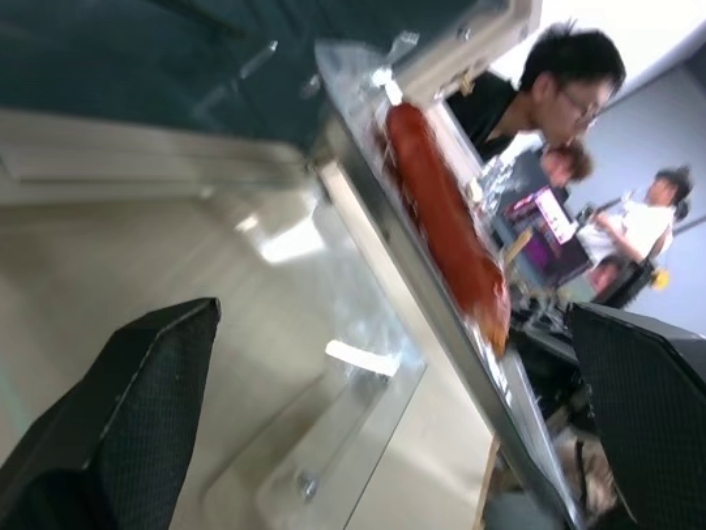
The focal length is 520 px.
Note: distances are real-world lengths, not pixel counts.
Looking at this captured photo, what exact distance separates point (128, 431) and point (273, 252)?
25.2 centimetres

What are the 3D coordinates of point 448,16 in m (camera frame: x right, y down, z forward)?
(0.057, -0.150, 0.313)

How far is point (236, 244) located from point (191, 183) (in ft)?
0.135

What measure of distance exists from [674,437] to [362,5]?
32.4cm

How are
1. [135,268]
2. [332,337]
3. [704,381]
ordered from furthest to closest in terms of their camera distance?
[332,337]
[135,268]
[704,381]

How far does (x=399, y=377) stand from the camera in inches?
14.34

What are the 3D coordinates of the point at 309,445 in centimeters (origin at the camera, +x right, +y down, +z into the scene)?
(-2.2, 9.1, 25.7)

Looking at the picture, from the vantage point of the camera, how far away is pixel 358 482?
0.900 ft

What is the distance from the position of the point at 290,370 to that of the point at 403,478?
0.107 metres

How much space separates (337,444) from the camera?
274mm

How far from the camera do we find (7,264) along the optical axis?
17.4 centimetres

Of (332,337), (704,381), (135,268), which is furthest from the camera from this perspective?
(332,337)

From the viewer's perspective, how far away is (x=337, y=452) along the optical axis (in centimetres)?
27.2

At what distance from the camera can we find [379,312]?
0.384 metres

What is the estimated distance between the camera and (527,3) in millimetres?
289

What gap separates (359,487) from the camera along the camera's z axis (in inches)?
10.73

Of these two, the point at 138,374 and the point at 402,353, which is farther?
the point at 402,353

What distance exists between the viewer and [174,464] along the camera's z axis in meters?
0.076

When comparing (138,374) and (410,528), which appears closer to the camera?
(138,374)

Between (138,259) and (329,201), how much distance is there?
0.665 feet

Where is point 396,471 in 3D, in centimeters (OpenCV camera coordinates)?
(2.6, 12.6, 30.8)

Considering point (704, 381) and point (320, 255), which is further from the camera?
point (320, 255)
